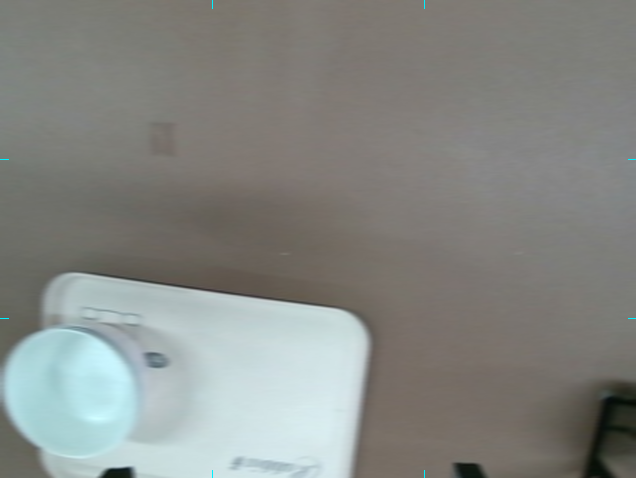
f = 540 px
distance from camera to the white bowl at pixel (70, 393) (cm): 50.8
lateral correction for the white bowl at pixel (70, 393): left
